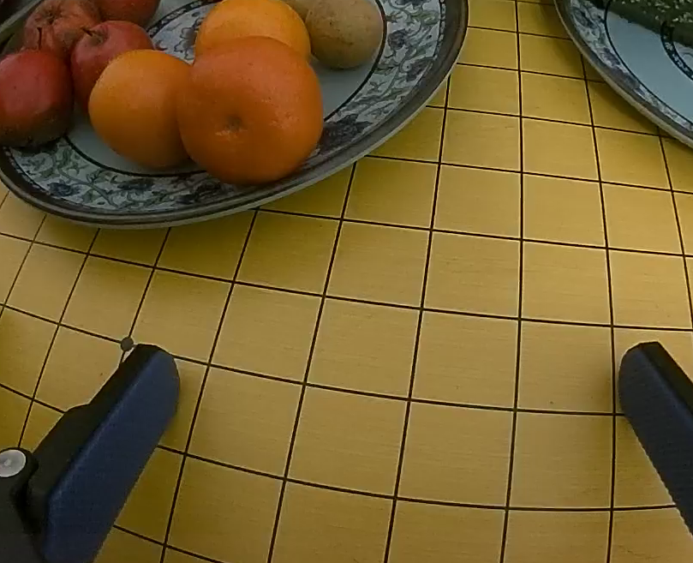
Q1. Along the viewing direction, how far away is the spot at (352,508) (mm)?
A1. Roughly 105 millimeters.

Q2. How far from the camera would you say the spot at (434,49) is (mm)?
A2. Roughly 144 millimeters.

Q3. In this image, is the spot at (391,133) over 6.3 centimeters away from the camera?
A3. Yes.

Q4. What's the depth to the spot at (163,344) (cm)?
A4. Roughly 12.6 centimeters.

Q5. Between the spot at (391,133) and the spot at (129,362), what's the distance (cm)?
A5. Roughly 8.0 centimeters.

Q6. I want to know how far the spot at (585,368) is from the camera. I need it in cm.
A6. Roughly 11.3 centimeters.

